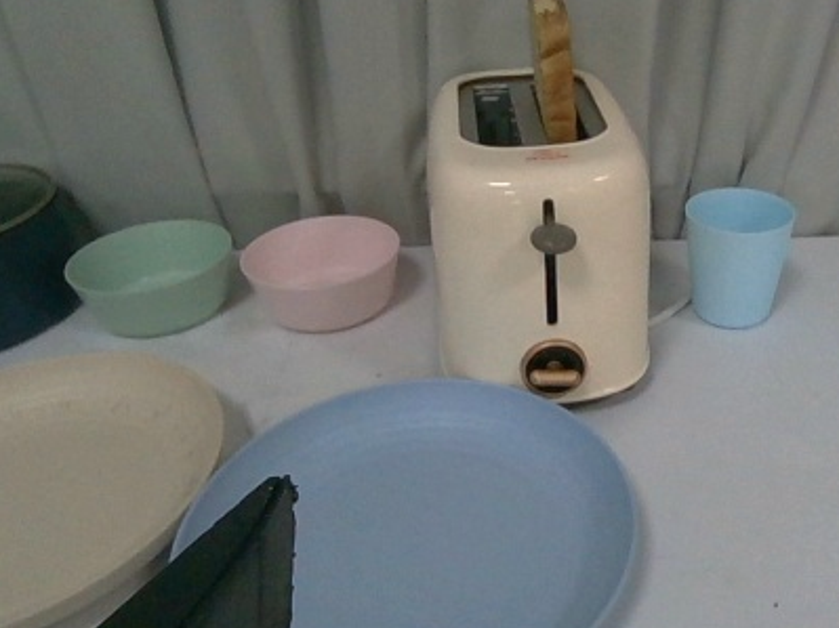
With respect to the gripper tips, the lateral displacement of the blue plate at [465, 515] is 4.7 centimetres to the left.
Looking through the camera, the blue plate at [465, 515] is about 45.5 centimetres away.
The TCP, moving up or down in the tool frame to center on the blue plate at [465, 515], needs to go 26.3 centimetres down.
